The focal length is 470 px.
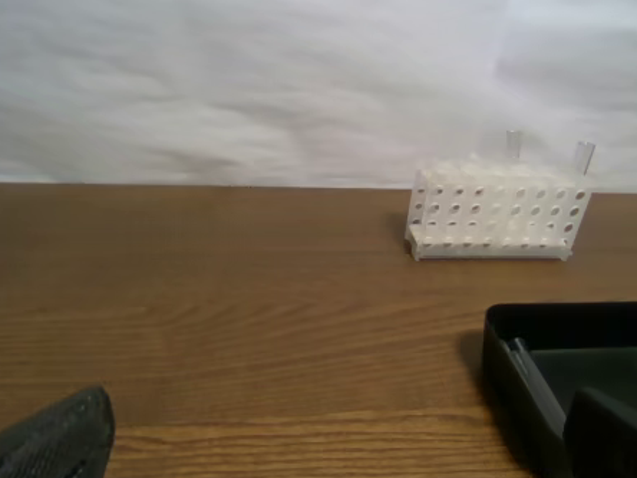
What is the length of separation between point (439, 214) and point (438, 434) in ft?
0.75

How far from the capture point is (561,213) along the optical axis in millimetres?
475

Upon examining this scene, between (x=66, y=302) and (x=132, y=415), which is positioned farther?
(x=66, y=302)

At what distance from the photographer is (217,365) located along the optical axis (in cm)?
34.1

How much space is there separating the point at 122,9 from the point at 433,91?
373 millimetres

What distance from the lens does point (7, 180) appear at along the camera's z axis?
60.1cm

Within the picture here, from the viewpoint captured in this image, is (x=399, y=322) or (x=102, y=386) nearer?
(x=102, y=386)

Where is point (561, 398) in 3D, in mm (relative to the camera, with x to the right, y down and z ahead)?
(176, 115, 325)

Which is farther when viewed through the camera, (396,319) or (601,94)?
(601,94)

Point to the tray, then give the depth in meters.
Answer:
(604,323), 0.362 meters

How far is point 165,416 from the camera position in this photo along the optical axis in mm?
300

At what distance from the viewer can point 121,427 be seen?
0.958 feet

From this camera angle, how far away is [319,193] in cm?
62.4

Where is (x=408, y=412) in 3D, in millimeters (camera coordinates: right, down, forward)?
(61, 118, 310)

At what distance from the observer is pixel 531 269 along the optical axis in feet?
1.58

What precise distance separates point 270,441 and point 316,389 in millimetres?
51

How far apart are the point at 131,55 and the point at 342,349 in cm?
41.6

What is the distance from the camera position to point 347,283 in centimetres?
44.2

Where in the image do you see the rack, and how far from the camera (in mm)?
(497, 214), 469 mm
